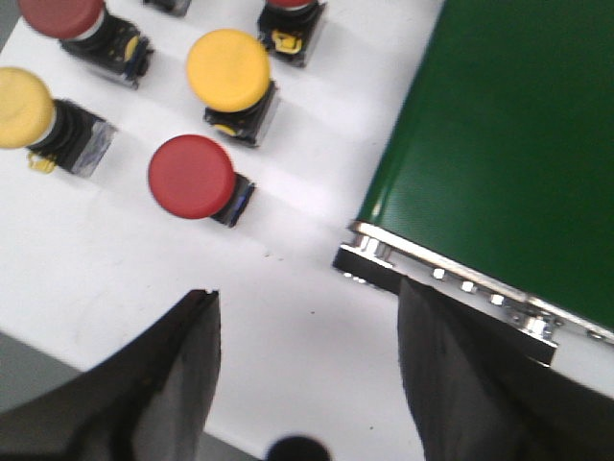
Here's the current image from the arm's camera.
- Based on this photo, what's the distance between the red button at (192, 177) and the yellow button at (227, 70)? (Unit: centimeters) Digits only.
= 5.1
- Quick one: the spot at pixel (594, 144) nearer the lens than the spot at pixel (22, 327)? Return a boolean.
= True
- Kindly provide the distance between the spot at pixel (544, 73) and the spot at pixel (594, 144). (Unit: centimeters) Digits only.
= 3.9
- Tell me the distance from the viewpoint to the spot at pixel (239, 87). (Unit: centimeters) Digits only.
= 21.2
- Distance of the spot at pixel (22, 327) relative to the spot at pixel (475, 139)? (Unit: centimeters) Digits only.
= 26.7
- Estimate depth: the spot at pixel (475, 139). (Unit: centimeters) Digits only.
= 21.5
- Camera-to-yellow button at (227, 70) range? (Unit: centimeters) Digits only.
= 21.3
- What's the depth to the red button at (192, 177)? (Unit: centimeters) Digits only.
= 20.8
